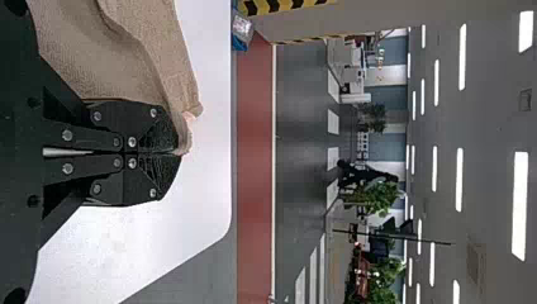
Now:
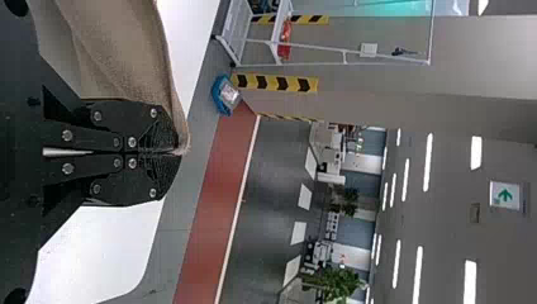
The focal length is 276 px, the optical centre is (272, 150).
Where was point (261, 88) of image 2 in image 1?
[273, 11]
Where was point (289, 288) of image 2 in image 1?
[332, 209]
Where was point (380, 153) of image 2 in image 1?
[404, 61]
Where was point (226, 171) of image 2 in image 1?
[254, 111]
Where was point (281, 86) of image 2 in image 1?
[296, 4]
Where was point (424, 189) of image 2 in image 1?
[460, 87]
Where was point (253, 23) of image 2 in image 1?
out of view
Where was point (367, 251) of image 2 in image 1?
[401, 163]
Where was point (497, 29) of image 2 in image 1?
out of view
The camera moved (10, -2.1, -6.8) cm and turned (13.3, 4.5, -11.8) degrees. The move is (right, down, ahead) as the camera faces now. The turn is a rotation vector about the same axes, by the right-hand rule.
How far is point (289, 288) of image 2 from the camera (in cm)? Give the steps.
Same point in image 1: (332, 209)
Lens distortion: small
Corrected for the turn = (332, 209) rotated by (-13.3, -4.5, 11.8) degrees = (293, 289)
Shift in x = 293 − 289 = 4 px, too small to triangulate
Depth by eye ≈ 680.1 cm
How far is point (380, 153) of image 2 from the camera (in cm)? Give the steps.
Same point in image 1: (404, 61)
Lens distortion: small
Corrected for the turn = (404, 61) rotated by (-13.3, -4.5, 11.8) degrees = (382, 154)
Shift in x = 382 − 380 = 2 px, too small to triangulate
Depth by eye ≈ 1353.3 cm
